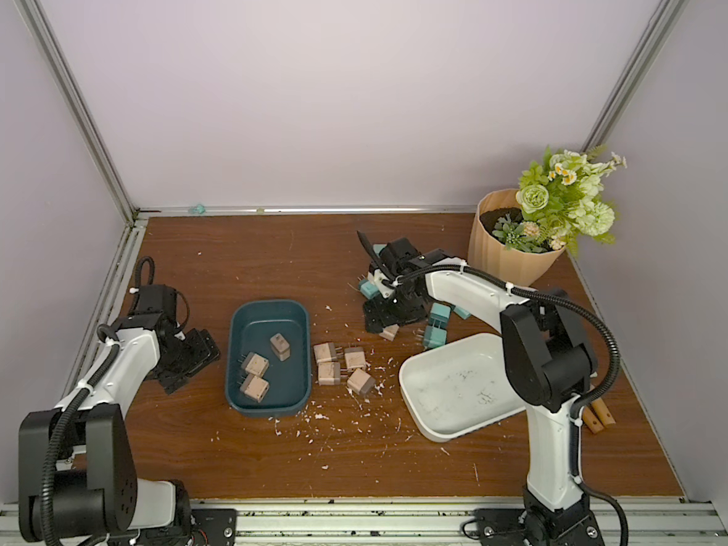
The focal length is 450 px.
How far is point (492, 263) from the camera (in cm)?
97.2
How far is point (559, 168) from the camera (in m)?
0.840
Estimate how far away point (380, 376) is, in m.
0.928
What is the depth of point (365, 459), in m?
0.824
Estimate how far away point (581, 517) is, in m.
0.655
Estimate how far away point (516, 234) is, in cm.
92.1
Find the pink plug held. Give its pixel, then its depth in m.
(255, 363), 0.916 m
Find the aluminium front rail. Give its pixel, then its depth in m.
(662, 534), 0.757 m
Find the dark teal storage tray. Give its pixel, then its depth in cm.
(253, 324), 99.5 cm
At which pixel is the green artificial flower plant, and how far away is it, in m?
(558, 198), 0.871 m
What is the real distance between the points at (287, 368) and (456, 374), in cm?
35.1
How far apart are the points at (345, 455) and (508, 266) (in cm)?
50.5
